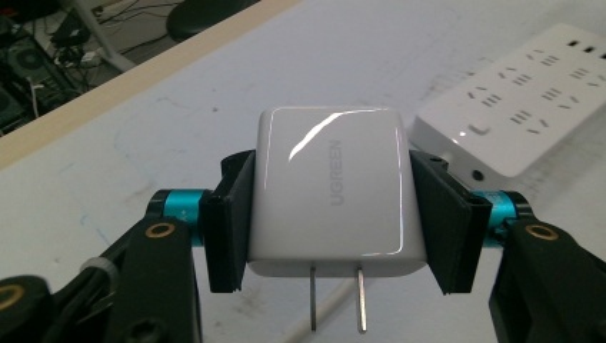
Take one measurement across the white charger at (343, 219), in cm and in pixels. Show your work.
Physical size ≈ 4.2 cm
Endpoints: (252, 219), (419, 219)
Apparent size = 419 - 252 = 167 px
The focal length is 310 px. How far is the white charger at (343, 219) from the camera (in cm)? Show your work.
Depth = focal length × physical size / apparent size = 310 × 4.2 / 167 = 7.8 cm
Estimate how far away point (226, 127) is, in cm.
29.8
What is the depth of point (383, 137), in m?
0.087
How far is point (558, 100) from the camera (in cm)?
24.6
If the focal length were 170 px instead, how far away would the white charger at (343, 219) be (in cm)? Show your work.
Depth = focal length × physical size / apparent size = 170 × 4.2 / 167 = 4.3 cm
